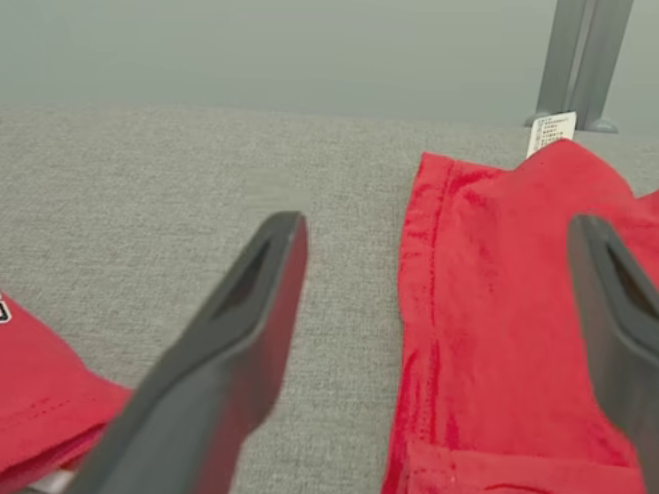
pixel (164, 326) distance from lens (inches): 10.4
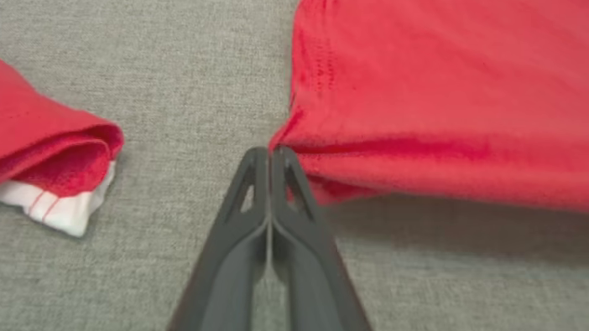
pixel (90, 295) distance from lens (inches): 4.4
